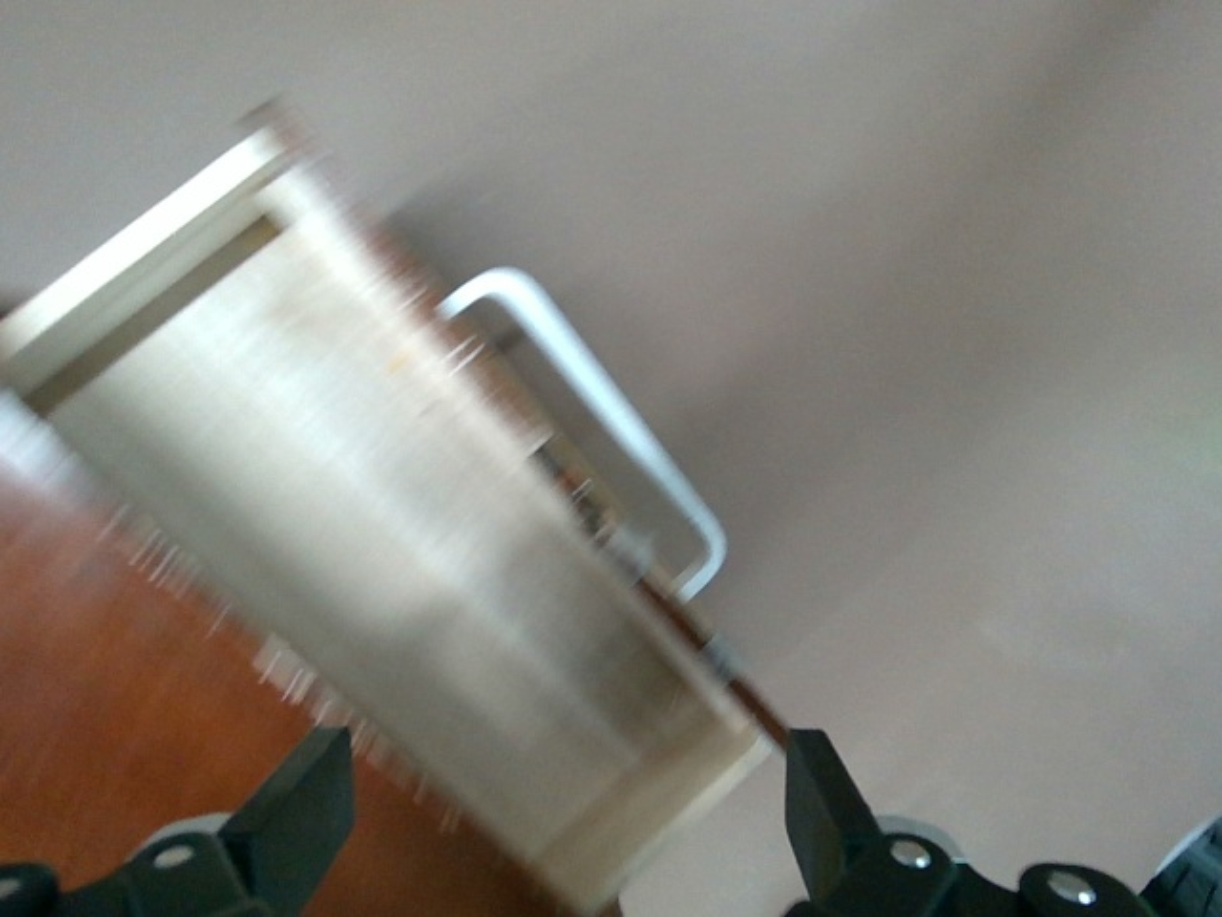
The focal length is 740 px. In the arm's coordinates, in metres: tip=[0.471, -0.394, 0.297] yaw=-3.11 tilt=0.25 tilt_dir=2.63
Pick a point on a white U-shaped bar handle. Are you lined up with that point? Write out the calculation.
White U-shaped bar handle: at (516, 291)
Where the gripper would land: (506, 520)
Offset right in the image ≈ 0.008 m
Offset up in the image ≈ 0.102 m
Image right, in the arm's axes = (cos(yaw), sin(yaw)) = (cos(-3.11), sin(-3.11)) = (-1.000, -0.032)
Image up, in the arm's axes = (-sin(yaw), cos(yaw)) = (0.032, -1.000)
Move = offset right * image right + offset up * image up = 0.008 * (-1.000, -0.032) + 0.102 * (0.032, -1.000) = (-0.005, -0.102) m
New position = tip + move = (0.471, -0.394) + (-0.005, -0.102) = (0.466, -0.496) m
Length of the move = sqrt((-0.005)^2 + (-0.102)^2) = 0.102 m
Lined up (within 0.02 m)? 0.102 >= 0.02, so no
